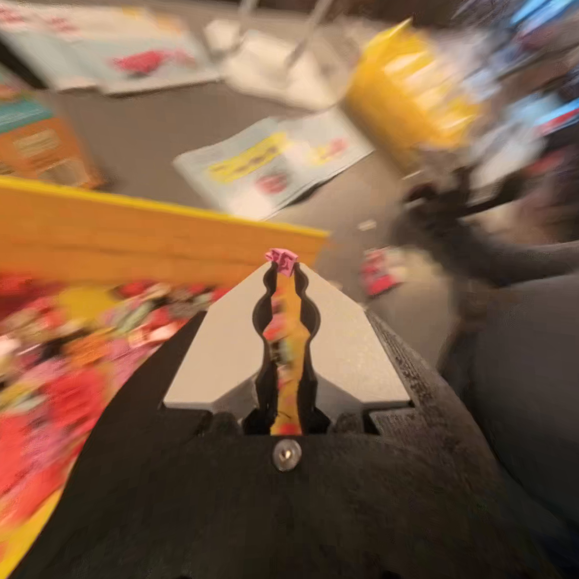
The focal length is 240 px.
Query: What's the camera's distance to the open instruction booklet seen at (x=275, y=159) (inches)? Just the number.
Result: 14.3
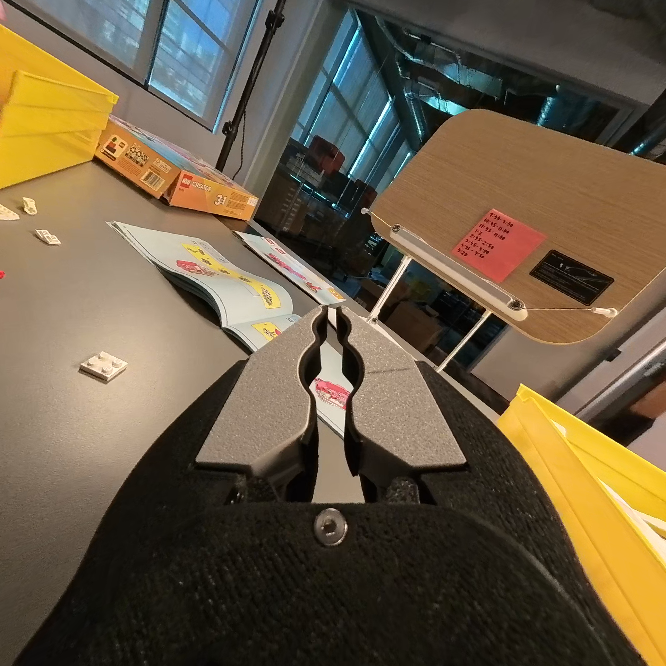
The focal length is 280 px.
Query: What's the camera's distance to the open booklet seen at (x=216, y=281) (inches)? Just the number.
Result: 11.6
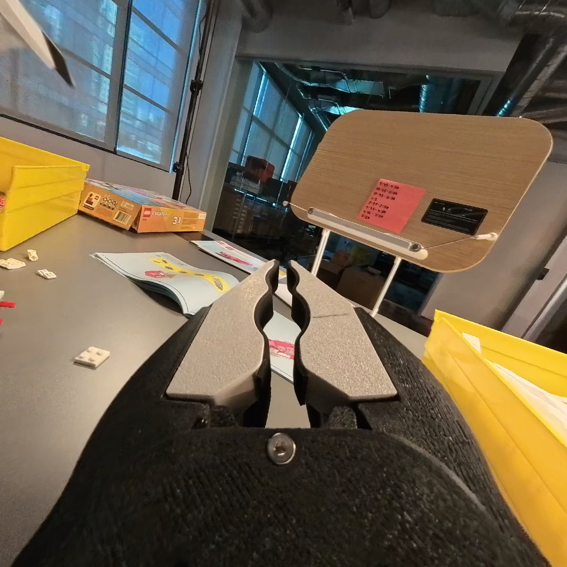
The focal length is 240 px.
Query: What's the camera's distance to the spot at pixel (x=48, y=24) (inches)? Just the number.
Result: 78.6
